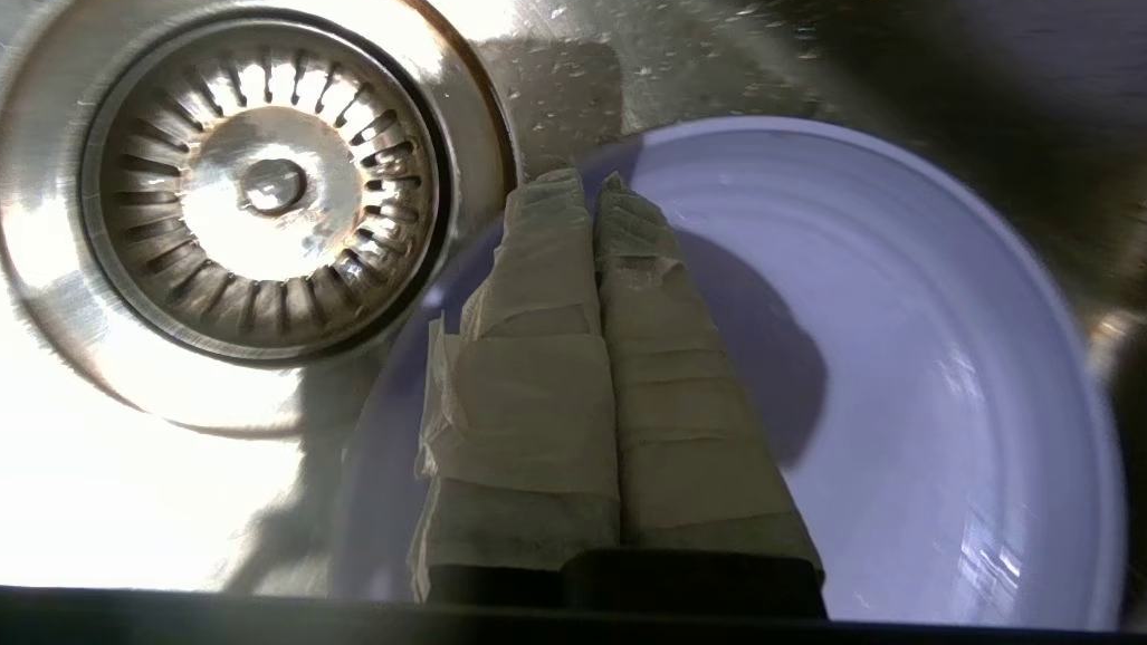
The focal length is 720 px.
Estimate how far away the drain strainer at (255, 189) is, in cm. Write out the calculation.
Physical size: about 8.3 cm
Endpoints: (83, 189), (437, 189)
Size in pixels = 437 - 83 = 354 px
Depth = focal length * physical size / size in pixels = 720 * 8.3 / 354 = 16.9 cm
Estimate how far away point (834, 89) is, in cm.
21.5
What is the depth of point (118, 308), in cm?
16.9
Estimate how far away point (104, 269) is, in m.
0.17
